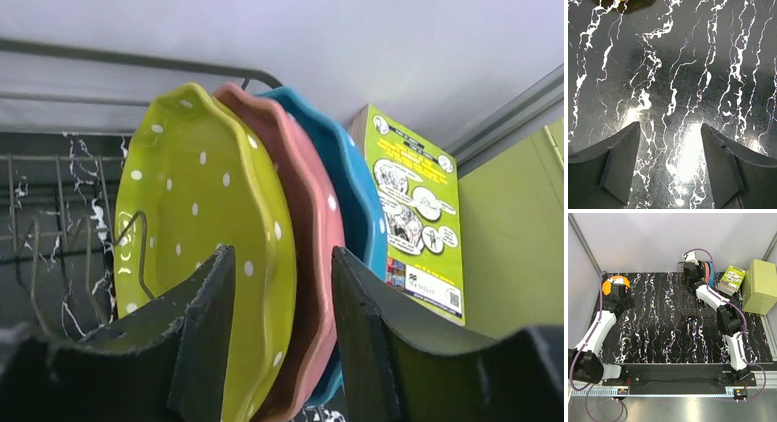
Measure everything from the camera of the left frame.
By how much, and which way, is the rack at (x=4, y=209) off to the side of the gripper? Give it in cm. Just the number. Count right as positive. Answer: -20.2
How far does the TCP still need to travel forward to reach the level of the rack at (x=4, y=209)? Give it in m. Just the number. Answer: 0.110
